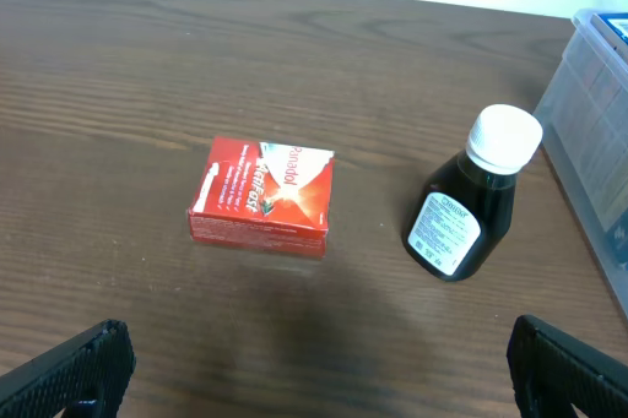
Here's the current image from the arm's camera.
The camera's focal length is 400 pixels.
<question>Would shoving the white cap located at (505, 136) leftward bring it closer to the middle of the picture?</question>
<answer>yes</answer>
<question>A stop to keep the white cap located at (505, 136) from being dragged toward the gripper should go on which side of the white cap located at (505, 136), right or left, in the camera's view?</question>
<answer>left</answer>
